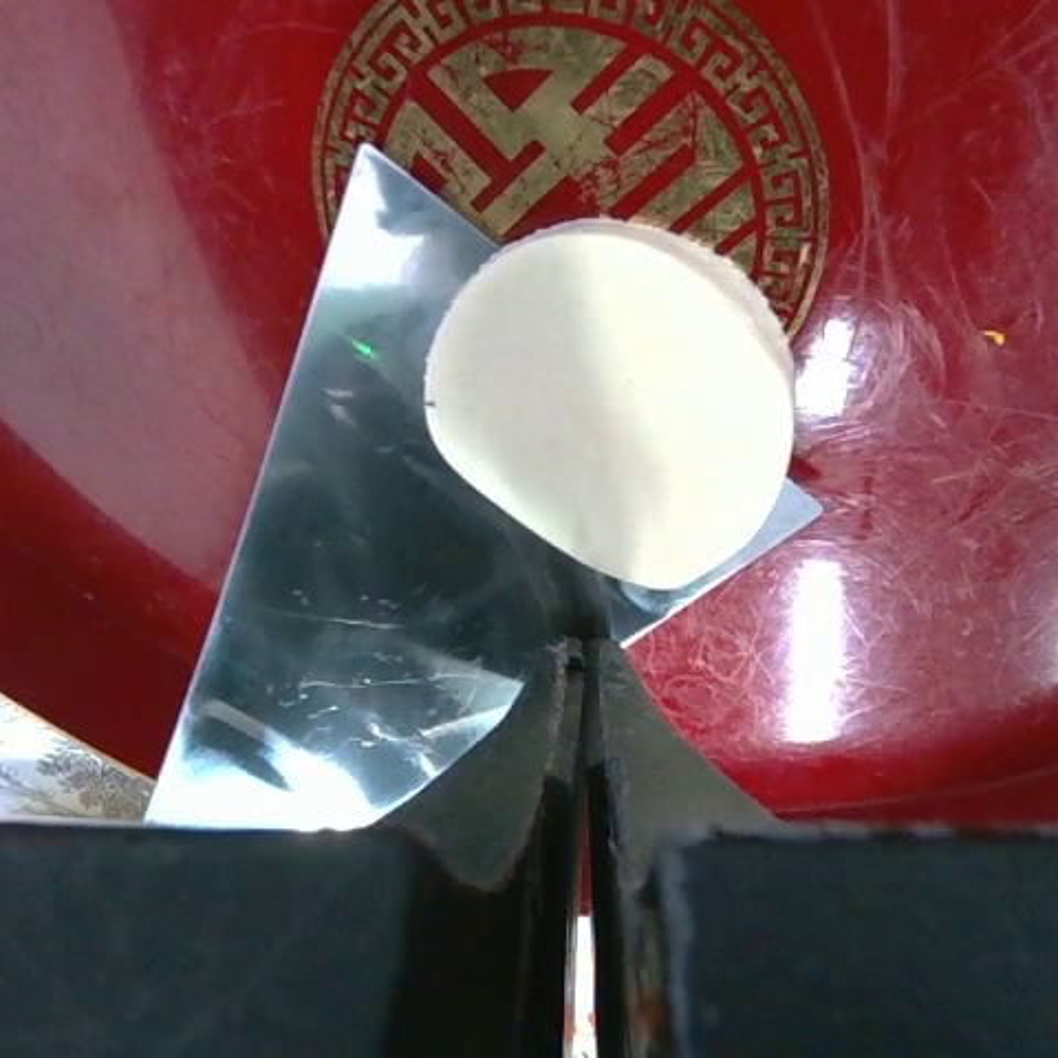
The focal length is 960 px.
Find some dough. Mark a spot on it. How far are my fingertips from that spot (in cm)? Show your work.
Where the fingertips would meet: pixel (585, 657), depth ≈ 14.9 cm
Dough: pixel (611, 413), depth ≈ 11.9 cm
Forward = object depth - fingertip depth = 11.9 - 14.9 = -3.0 cm
Right of the fingertips ≈ 0.3 cm
Down from the fingertips ≈ -3.4 cm
Total distance = √(forward² + right² + down²) = √((-3.0)² + 0.3² + (-3.4)²) = 4.5 cm
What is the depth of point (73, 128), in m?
0.132
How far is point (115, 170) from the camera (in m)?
0.135
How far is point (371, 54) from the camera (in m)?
0.118
